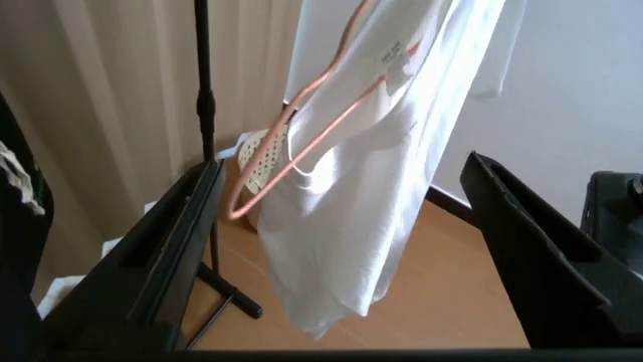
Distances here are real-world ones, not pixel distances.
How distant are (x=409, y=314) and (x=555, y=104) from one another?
88.7cm

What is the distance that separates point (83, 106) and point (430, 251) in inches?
51.26

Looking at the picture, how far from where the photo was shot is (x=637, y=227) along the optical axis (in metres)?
0.42

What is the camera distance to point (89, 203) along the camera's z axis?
0.98 meters

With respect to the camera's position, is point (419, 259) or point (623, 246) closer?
point (623, 246)

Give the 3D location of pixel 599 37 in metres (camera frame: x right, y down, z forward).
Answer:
(0.824, -0.427, 0.941)

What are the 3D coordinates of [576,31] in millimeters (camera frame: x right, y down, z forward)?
(771, -454, 958)

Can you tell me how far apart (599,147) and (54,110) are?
160.4 centimetres

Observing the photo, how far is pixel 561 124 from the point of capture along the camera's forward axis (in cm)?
111.5

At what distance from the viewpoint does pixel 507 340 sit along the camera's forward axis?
1.15 m

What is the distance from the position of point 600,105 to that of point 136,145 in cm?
147.0

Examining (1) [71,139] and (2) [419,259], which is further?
(2) [419,259]

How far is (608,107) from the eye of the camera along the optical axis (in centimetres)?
101.9

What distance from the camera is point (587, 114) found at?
1.06 metres

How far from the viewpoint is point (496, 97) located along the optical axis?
46.41 inches

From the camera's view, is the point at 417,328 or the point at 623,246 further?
the point at 417,328

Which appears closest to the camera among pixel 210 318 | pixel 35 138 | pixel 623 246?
pixel 623 246

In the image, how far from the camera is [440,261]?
1355 mm

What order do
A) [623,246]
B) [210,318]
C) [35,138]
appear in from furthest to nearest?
[210,318], [35,138], [623,246]

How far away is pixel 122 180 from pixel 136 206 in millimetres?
160

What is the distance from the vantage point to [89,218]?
1018 mm

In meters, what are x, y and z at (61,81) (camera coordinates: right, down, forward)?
(-0.567, -0.222, 0.703)

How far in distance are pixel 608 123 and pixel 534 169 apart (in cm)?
27.2
